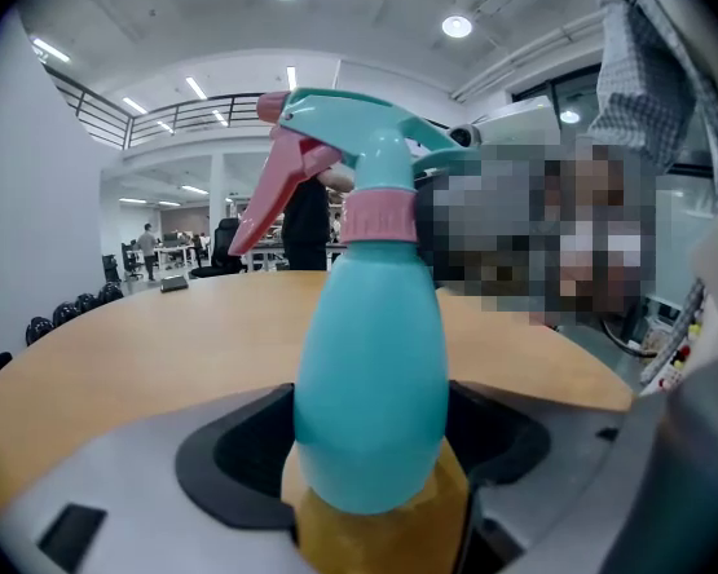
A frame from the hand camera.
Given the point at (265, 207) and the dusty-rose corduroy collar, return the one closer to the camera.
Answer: I don't see the dusty-rose corduroy collar anywhere in the frame.
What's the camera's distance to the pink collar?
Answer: about 66 millimeters
